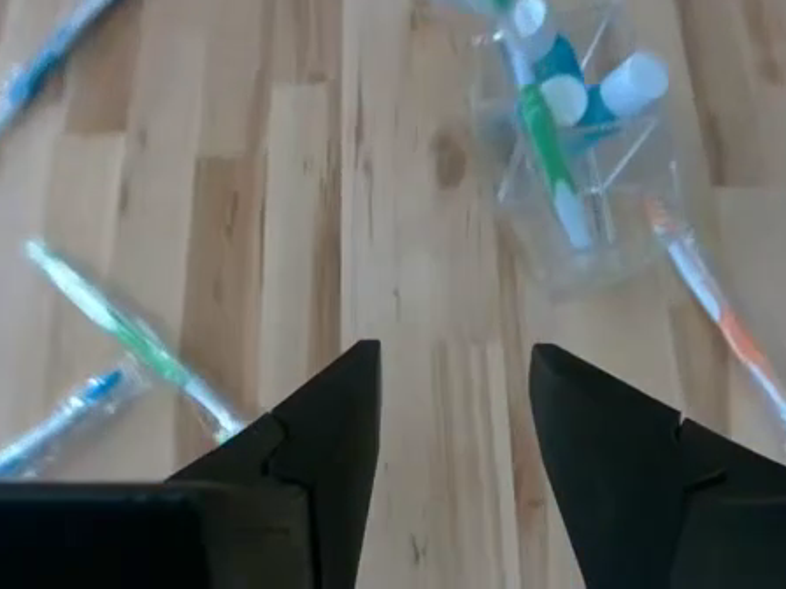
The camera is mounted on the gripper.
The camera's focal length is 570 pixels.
Would rotating the camera to the right push the white cap at pixel column 634, row 86 further from the centre of view?
(1) no
(2) yes
1

If the robot turns its camera a little to the right, does the white cap at pixel column 634, row 86 move toward the middle of the view?
(1) yes
(2) no
1

